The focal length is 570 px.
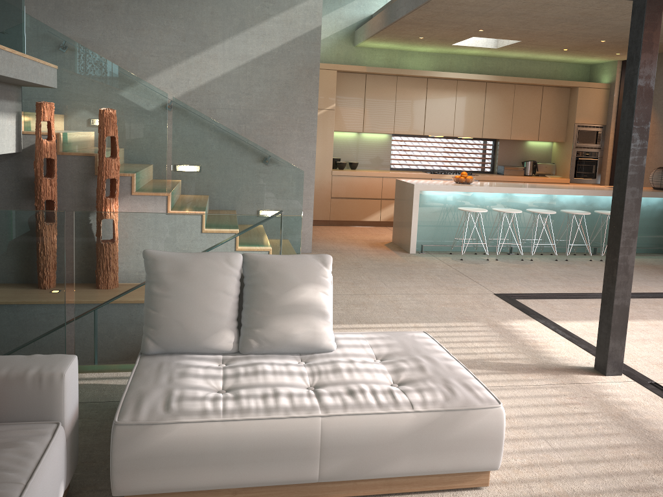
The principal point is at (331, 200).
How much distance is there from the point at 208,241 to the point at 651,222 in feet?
23.3

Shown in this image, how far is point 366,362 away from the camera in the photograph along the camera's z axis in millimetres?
2790

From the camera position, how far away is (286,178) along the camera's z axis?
18.5 ft

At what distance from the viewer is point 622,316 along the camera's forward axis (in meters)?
3.72

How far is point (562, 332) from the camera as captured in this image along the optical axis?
15.0 feet

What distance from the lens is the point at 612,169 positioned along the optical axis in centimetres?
990

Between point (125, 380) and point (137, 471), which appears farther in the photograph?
point (125, 380)

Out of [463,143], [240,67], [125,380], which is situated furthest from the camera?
[463,143]

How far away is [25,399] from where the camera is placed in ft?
6.86

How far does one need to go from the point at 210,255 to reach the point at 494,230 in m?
5.64

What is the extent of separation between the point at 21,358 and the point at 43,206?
10.2 feet

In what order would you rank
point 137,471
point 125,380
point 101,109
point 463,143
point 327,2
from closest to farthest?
point 137,471 → point 125,380 → point 101,109 → point 327,2 → point 463,143

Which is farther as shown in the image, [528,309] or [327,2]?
[327,2]

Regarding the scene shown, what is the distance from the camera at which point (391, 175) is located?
9323 mm

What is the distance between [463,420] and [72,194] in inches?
164

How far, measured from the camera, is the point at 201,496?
7.34 feet

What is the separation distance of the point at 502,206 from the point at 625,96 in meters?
4.18

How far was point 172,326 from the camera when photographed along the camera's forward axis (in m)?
2.73

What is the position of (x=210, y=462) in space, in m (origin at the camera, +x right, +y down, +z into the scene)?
(-0.46, 1.00, 2.18)

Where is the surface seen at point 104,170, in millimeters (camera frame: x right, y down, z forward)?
(-1998, -264, 5038)

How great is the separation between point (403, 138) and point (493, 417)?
7976 mm

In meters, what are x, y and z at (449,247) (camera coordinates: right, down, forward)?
(1.58, 0.63, 7.65)
